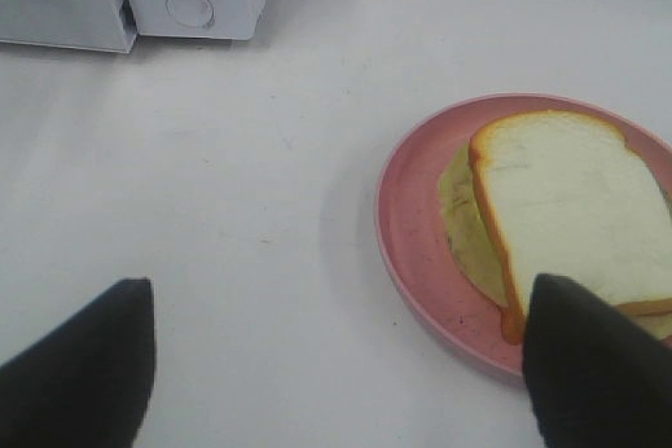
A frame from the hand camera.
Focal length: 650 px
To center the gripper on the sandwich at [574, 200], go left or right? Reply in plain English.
In this image, the sandwich at [574, 200] sits on the gripper's right.
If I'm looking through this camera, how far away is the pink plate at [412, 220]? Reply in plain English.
The depth of the pink plate at [412, 220] is 41.6 cm.
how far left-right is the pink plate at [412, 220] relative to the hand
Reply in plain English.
Centering the tool tip on the pink plate at [412, 220] calls for a sideways translation of 5.2 cm right.
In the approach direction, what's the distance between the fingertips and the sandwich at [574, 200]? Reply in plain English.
Depth-wise, along the approach, the sandwich at [574, 200] lies in front of the fingers by 23.4 cm.
